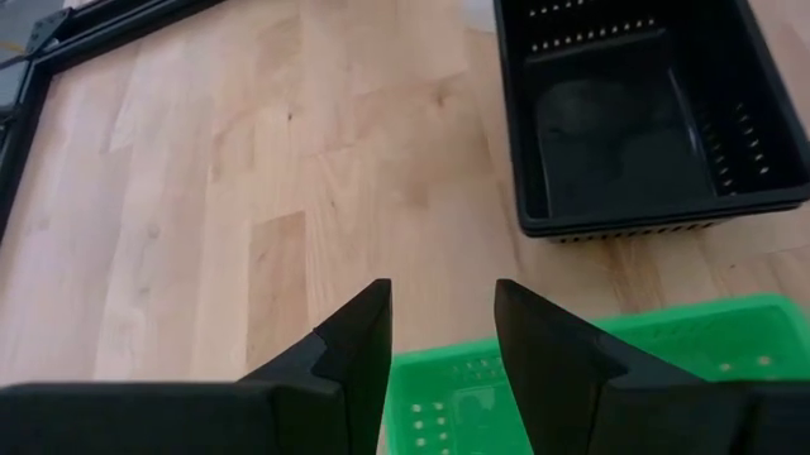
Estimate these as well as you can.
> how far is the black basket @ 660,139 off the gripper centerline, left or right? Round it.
Right by 14 centimeters.
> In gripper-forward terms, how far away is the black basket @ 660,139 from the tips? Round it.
15 centimeters.
